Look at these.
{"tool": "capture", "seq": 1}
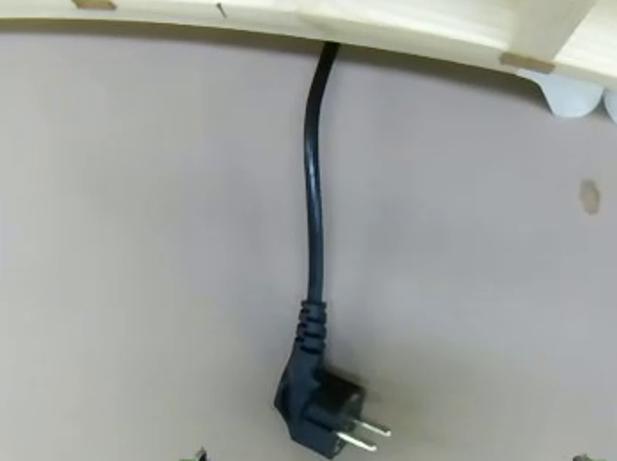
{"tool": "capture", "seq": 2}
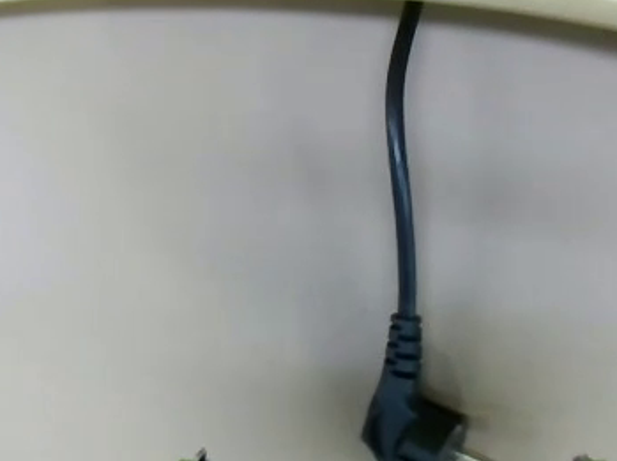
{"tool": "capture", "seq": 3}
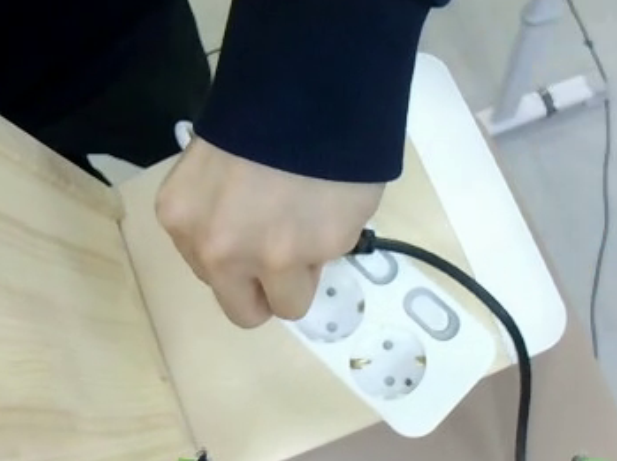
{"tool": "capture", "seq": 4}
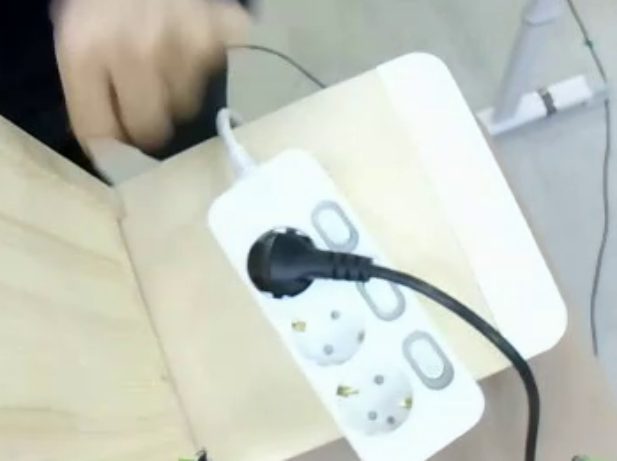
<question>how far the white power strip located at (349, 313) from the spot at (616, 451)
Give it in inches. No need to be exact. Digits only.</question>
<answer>8</answer>
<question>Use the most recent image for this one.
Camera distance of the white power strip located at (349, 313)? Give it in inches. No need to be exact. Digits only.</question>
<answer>13</answer>
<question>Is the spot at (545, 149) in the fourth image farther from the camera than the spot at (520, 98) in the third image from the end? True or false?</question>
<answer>true</answer>
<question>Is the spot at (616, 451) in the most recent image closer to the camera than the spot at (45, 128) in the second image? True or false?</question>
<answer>false</answer>
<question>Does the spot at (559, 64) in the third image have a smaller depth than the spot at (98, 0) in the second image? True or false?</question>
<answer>false</answer>
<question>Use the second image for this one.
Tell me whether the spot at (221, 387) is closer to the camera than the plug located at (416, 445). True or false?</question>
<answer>false</answer>
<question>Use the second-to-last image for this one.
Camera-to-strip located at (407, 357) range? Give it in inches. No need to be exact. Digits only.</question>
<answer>12</answer>
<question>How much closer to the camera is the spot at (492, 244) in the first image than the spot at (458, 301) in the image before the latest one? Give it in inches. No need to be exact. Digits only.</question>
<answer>2</answer>
